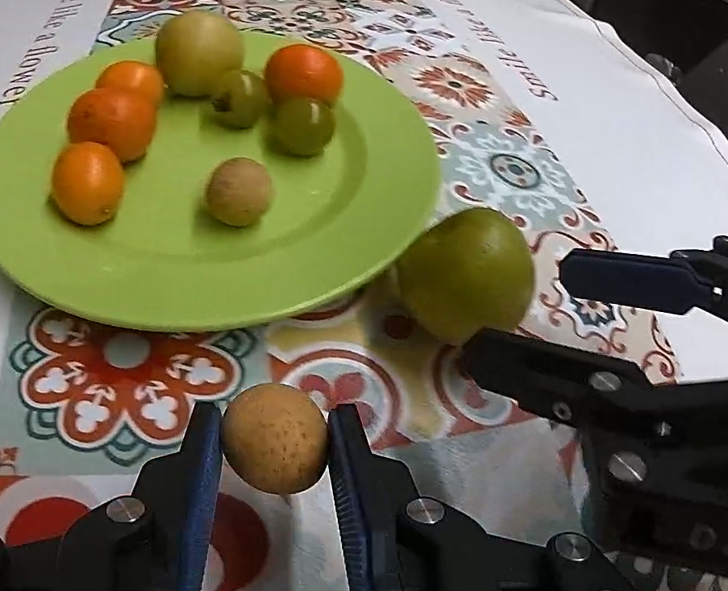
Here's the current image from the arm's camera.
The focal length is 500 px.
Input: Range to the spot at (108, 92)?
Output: Close to 0.183 meters.
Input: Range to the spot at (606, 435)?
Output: Close to 0.099 meters.
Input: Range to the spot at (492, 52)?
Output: Close to 0.374 meters.
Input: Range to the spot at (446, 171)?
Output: Close to 0.253 meters.
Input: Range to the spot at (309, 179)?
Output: Close to 0.220 meters.
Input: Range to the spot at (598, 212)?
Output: Close to 0.263 meters.
